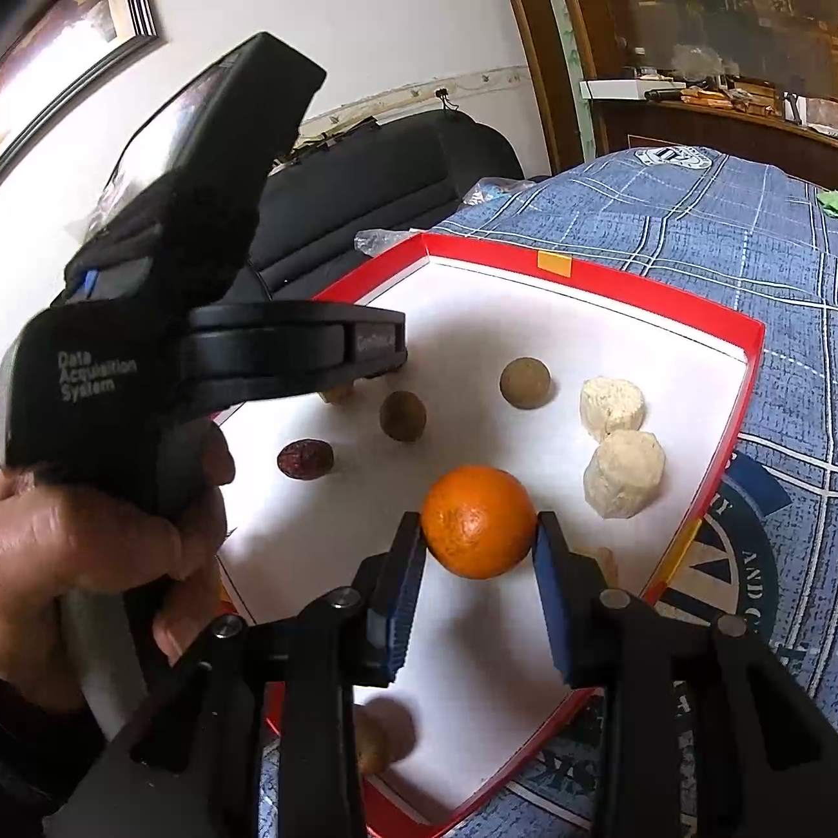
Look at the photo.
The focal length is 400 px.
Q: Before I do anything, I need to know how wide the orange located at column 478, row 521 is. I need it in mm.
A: I'd estimate 30 millimeters.
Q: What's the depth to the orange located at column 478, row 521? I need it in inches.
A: The camera is 3.9 inches from the orange located at column 478, row 521.
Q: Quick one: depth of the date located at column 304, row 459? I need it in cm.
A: 16.4 centimeters.
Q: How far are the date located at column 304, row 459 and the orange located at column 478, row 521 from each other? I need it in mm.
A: The distance is about 101 millimeters.
